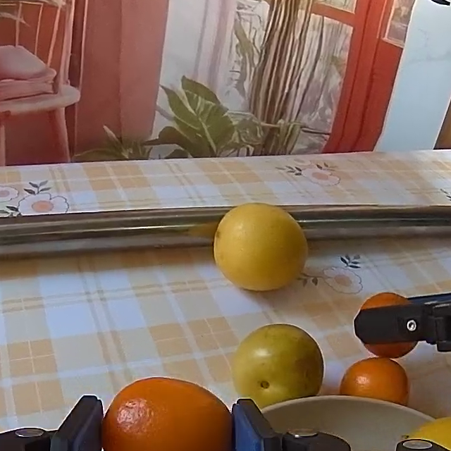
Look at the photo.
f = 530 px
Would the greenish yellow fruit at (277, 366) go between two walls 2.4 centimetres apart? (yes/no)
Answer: no
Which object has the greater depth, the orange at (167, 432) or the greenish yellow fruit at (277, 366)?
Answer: the greenish yellow fruit
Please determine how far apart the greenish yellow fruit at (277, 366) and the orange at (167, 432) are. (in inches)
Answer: around 5.0 inches
